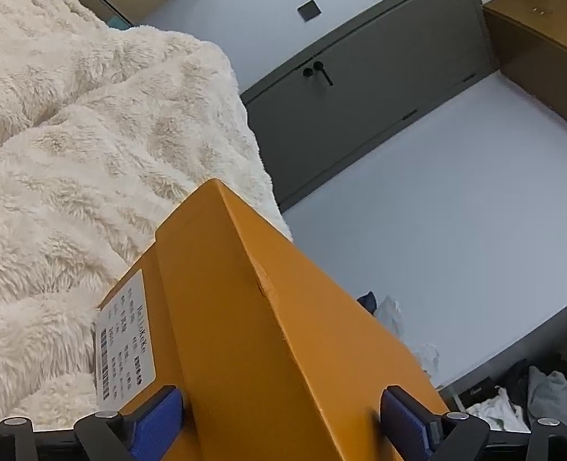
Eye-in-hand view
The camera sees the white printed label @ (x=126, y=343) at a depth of 187 mm.
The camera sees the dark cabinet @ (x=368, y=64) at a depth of 2104 mm.
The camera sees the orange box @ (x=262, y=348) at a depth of 129 mm.
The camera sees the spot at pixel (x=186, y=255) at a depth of 187 mm.
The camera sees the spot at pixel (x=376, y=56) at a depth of 2085 mm.
